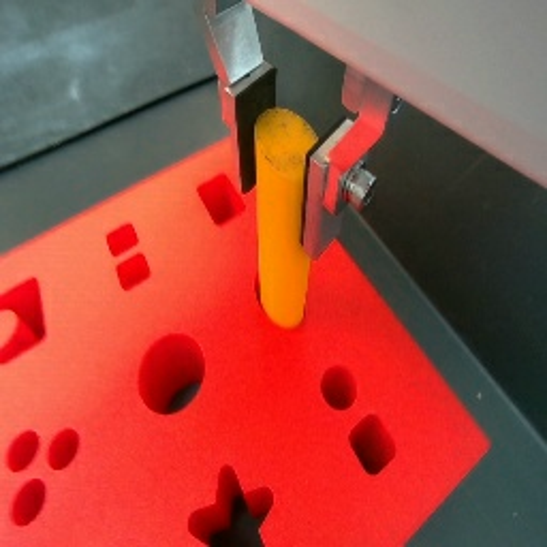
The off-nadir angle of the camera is 36 degrees.
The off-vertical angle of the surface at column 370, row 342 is 88 degrees.
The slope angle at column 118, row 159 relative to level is 0 degrees.
